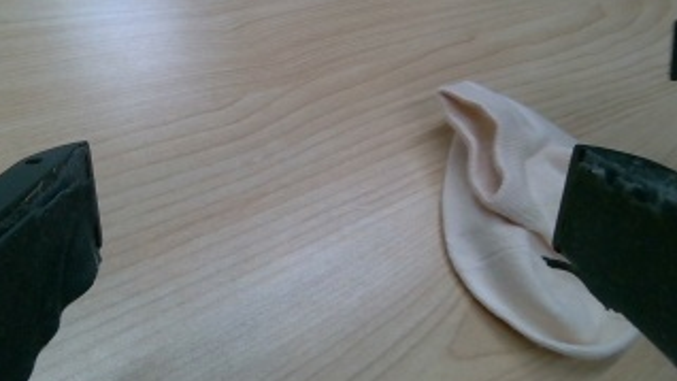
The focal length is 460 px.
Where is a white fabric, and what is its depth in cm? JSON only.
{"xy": [509, 158], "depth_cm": 17.8}
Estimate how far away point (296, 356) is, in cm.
13.5
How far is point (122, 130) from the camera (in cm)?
18.1
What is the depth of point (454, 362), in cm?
14.2
